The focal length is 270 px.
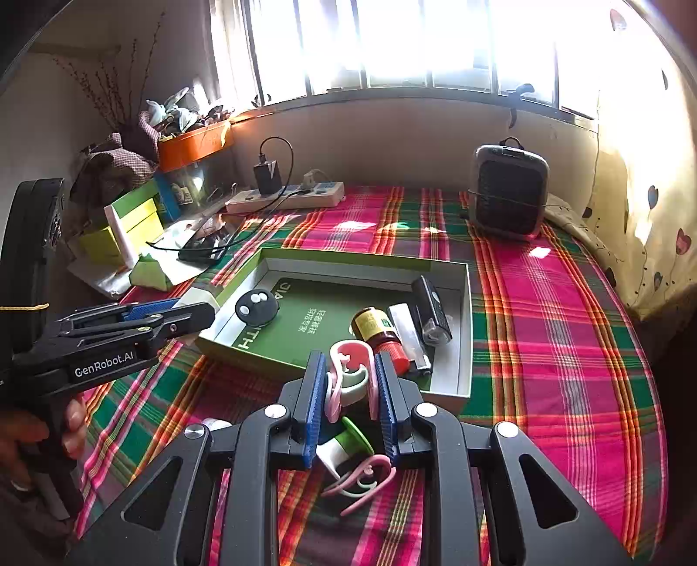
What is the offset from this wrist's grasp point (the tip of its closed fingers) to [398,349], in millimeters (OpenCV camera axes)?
(37, 6, 62)

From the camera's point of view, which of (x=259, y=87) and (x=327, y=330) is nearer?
(x=327, y=330)

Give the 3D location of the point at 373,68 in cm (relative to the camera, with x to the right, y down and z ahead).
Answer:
(5.8, -49.3, 43.5)

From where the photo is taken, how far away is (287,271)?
1.076 ft

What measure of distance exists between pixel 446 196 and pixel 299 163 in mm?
365

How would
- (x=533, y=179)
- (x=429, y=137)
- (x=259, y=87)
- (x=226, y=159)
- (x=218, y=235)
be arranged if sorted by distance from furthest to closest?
(x=226, y=159), (x=259, y=87), (x=429, y=137), (x=218, y=235), (x=533, y=179)

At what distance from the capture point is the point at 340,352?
12.6 centimetres

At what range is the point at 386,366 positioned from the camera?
0.332ft

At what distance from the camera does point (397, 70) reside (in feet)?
1.405

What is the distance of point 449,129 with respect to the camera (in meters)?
0.443

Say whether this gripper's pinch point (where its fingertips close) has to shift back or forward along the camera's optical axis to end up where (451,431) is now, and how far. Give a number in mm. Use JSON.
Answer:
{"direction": "back", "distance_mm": 66}

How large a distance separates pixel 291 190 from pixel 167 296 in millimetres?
316

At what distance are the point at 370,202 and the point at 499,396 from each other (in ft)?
1.307

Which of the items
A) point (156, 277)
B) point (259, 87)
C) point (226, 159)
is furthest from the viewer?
point (226, 159)

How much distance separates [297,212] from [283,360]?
33.0 centimetres

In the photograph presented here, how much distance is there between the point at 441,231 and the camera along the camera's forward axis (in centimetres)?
37.3

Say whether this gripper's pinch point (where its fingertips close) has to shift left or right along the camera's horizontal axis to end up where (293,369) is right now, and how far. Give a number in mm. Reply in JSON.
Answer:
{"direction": "left", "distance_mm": 39}

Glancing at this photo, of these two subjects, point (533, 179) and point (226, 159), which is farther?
point (226, 159)

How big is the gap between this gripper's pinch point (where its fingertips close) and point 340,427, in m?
0.066

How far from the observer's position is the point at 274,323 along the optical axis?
26.4 centimetres

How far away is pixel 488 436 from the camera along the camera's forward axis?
0.063 meters

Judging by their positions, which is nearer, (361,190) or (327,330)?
(327,330)

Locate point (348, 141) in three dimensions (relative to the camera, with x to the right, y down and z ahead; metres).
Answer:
(0.003, -0.340, 0.537)

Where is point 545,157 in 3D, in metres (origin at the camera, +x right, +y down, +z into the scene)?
(0.411, -0.278, 0.388)

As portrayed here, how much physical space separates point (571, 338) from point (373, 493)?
236 millimetres

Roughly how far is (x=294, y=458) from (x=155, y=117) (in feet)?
2.626

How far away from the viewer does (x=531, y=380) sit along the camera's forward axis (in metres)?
0.178
